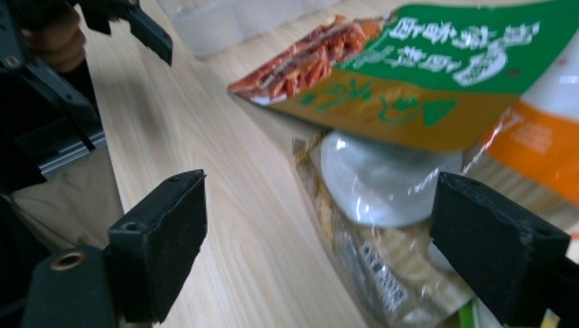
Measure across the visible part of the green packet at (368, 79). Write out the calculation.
True size ≈ 23.9 cm
Opposite edges: (231, 83), (541, 74)
Apparent size = √((541 - 231)² + (83 - 74)²) = 310 px
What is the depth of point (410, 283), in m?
0.145
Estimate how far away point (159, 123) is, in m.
0.280
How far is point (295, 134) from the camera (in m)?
0.249
